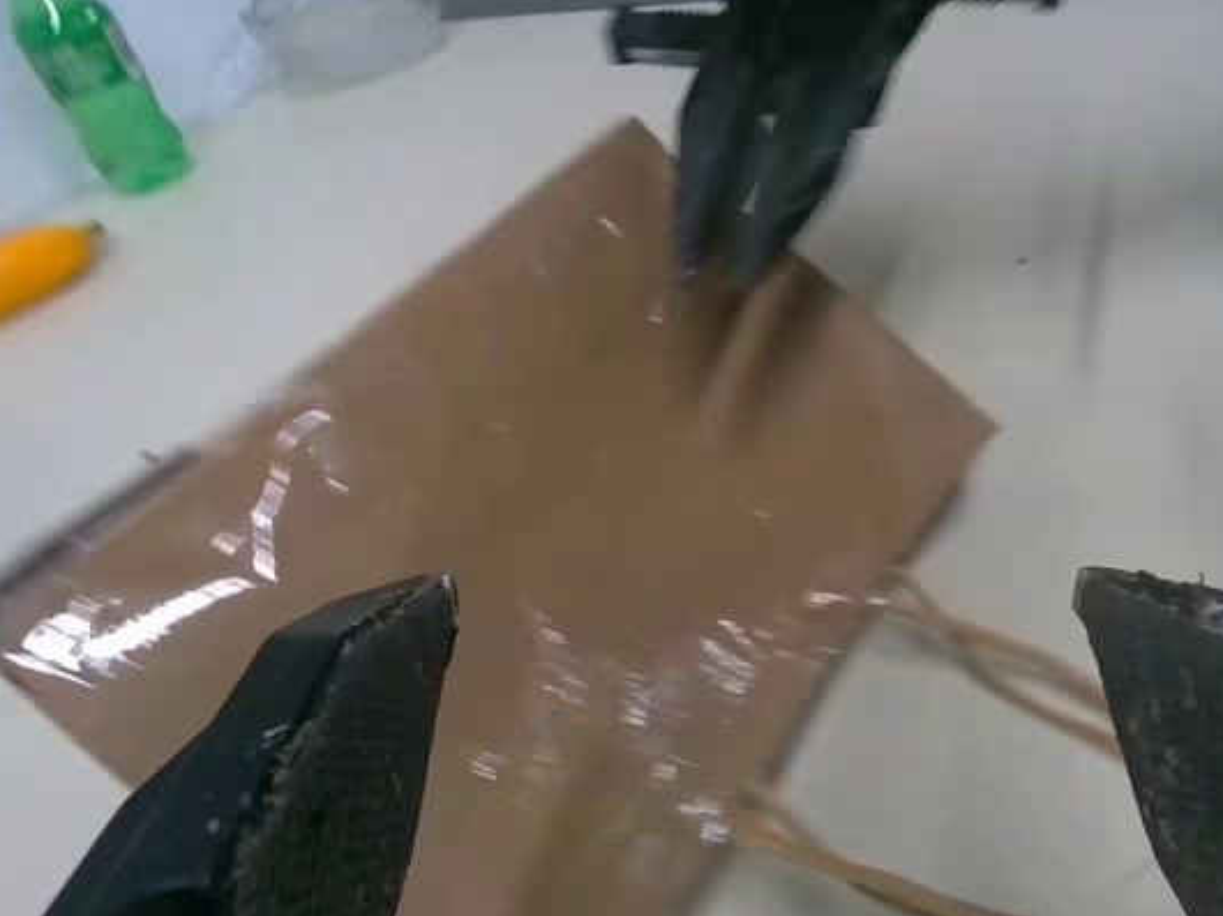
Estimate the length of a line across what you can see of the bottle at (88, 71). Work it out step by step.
Real span ≈ 5.6 cm
Edge pixels: (51, 92), (127, 49)
Apparent span = √((127 - 51)² + (92 - 49)²) = 87 px
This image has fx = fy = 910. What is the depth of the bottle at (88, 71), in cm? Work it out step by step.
Distance from the camera = focal length · real span / apparent span = 910 · 5.6 / 87 = 58.6 cm
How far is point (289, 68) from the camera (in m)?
0.732
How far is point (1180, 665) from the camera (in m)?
0.081
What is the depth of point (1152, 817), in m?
0.087
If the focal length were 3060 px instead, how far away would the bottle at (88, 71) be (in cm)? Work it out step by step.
Distance from the camera = focal length · real span / apparent span = 3060 · 5.6 / 87 = 197.0 cm
